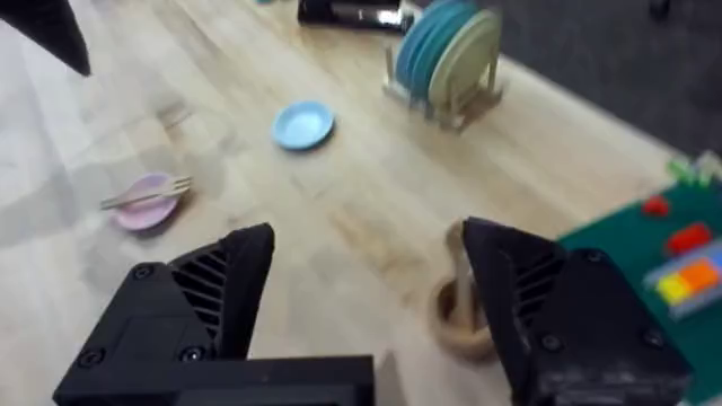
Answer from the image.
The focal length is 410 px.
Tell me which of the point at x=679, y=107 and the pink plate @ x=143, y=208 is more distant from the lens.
the point at x=679, y=107
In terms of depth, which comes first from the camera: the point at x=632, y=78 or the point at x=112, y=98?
the point at x=112, y=98
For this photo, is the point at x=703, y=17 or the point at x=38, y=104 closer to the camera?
the point at x=38, y=104
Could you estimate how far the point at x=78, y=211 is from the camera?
0.511 meters
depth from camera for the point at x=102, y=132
0.585 meters
